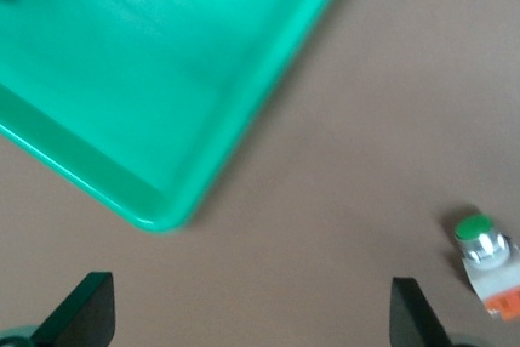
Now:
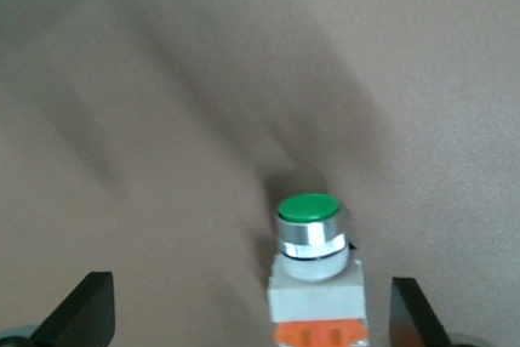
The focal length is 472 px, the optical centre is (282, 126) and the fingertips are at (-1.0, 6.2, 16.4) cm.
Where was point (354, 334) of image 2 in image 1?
out of view
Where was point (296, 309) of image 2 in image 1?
[491, 288]
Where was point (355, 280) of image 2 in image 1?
out of view
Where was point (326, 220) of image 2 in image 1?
[488, 231]
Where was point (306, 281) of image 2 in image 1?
[490, 269]
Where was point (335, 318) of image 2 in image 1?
[517, 285]
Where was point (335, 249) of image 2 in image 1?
[500, 245]
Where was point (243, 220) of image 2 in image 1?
[433, 246]
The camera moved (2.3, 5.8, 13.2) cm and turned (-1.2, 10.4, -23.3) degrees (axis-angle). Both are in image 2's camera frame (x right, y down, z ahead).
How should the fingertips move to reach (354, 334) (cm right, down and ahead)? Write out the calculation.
In image 1: out of view, so can't triangulate
Depth ~ 17.7 cm
Right of the camera = (x - centre x) * depth / focal length = (354 - 282) * 17.7 / 472 = 2.7 cm
Down from the camera = (y - centre y) * depth / focal length = (334 - 126) * 17.7 / 472 = 7.8 cm
From the fingertips = (right, down, depth) - fingertips = (2.7, 7.8, 17.7) - (-1.0, 6.2, 16.4) = (3.7, 1.6, 1.3) cm
Between the fingers? no
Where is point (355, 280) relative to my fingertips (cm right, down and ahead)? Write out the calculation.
In image 1: out of view, so can't triangulate
Depth ~ 17.9 cm
Right of the camera = (x - centre x) * depth / focal length = (355 - 282) * 17.9 / 472 = 2.8 cm
Down from the camera = (y - centre y) * depth / focal length = (280 - 126) * 17.9 / 472 = 5.8 cm
From the fingertips = (right, down, depth) - fingertips = (2.8, 5.8, 17.9) - (-1.0, 6.2, 16.4) = (3.8, -0.4, 1.5) cm
Between the fingers? no
